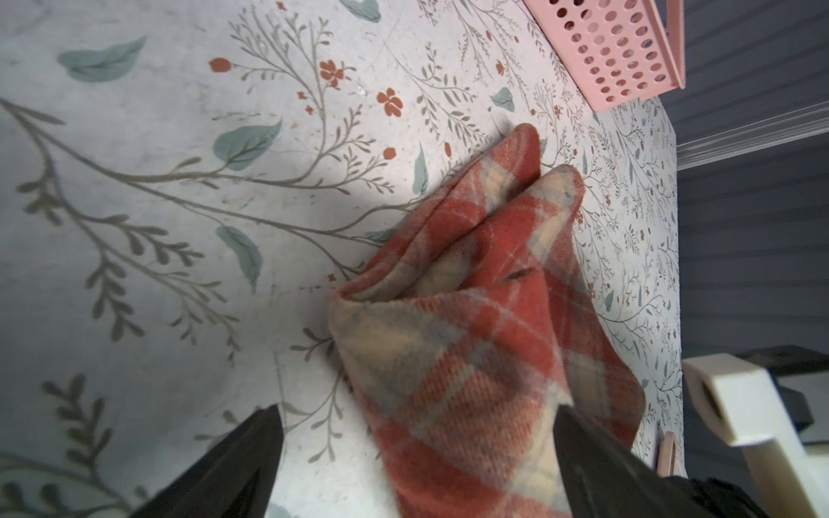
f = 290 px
To center the pink basket near (619, 53) on the gripper's axis, what sideways and vertical motion is required? Answer in centimetres. right 20.5; up 12.8
If we only count the gripper's forward direction, how far is the pink basket near (619, 53) from the fingertips? Answer in centimetres. Digits only. 27.9
